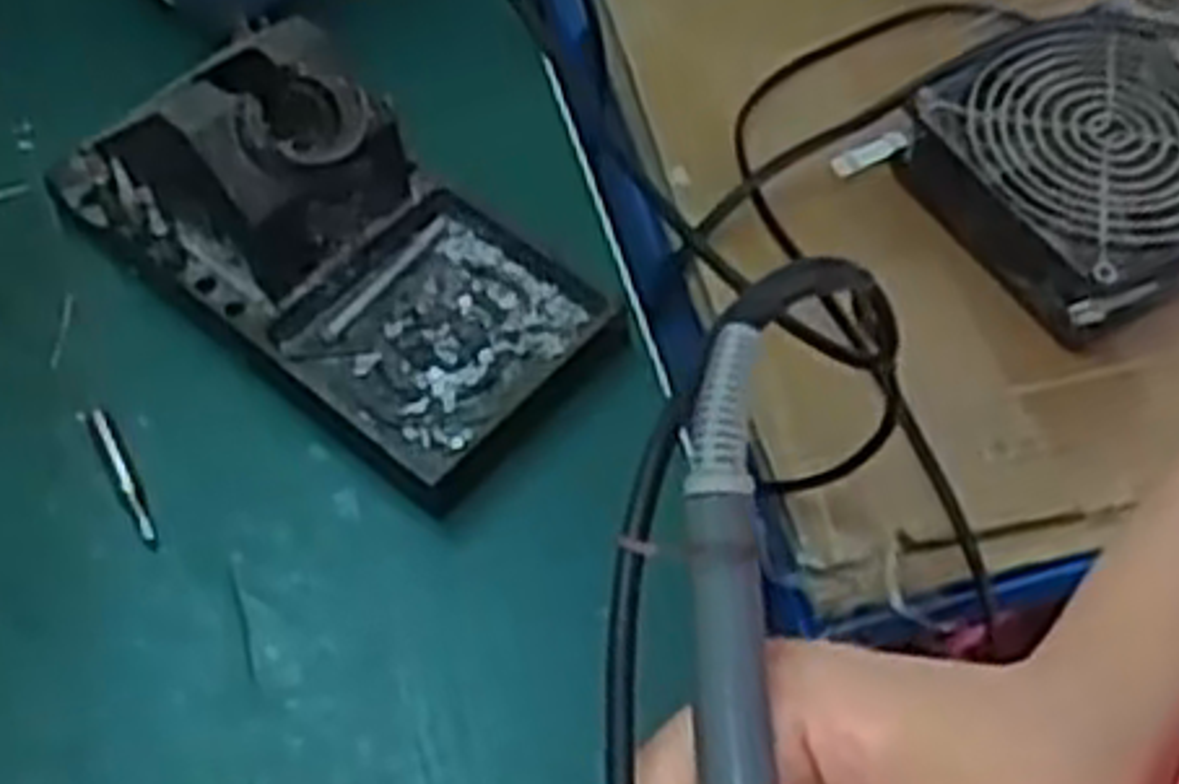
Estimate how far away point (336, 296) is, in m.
0.407
